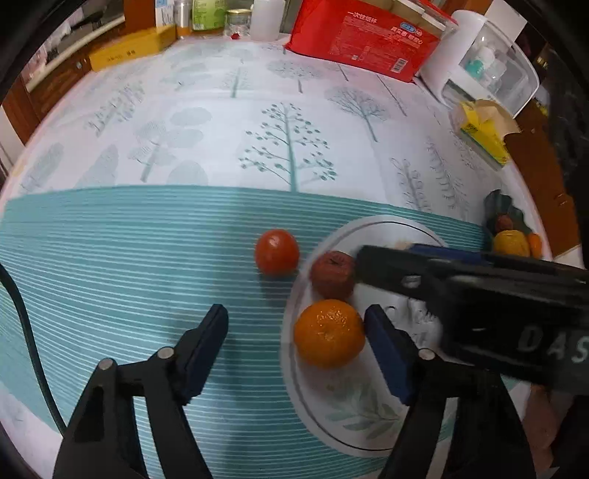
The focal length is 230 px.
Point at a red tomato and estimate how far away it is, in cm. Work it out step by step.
Position in the image: (277, 248)
Edges: (277, 229), (277, 275)
Size in the image = 275 - 229 = 46 px
Physical size ~ 2.7 cm
Depth = focal length * physical size / size in the image = 230 * 2.7 / 46 = 13.5 cm
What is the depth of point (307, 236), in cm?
16.0
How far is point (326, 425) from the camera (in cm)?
11.4
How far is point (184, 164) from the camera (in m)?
0.162
